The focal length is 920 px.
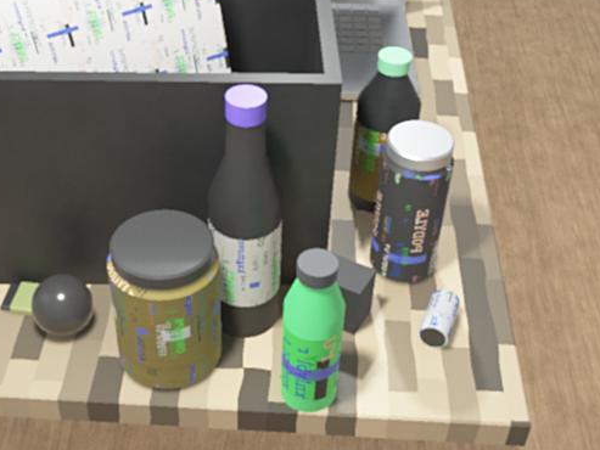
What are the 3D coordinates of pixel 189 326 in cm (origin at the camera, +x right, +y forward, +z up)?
(-8.6, 71.6, -7.9)

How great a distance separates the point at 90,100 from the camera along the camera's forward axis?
0.722m

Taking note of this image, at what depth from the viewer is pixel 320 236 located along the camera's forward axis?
32.49 inches

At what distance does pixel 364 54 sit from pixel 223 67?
0.343 metres

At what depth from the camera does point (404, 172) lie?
2.588 feet

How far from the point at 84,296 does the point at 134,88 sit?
0.188 metres

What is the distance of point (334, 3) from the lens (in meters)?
1.269

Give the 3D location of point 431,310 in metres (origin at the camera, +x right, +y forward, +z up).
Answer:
(0.116, 0.814, -0.076)

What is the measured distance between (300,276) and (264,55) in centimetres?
38.2

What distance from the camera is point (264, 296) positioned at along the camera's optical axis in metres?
0.784

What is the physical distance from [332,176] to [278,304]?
128 mm

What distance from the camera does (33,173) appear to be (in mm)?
766

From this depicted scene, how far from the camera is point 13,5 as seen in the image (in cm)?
75.4

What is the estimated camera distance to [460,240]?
92.3 cm

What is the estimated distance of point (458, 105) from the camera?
3.643ft

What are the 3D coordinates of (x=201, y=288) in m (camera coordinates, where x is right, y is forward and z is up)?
(-0.075, 0.700, -0.049)
